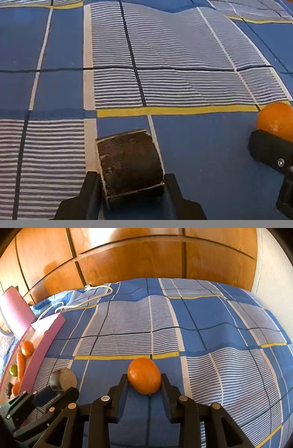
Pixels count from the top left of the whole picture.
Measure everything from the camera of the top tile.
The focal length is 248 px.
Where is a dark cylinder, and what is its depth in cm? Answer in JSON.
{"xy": [129, 165], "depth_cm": 10.4}
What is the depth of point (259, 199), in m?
0.124
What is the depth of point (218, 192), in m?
0.127
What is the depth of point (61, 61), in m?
0.191
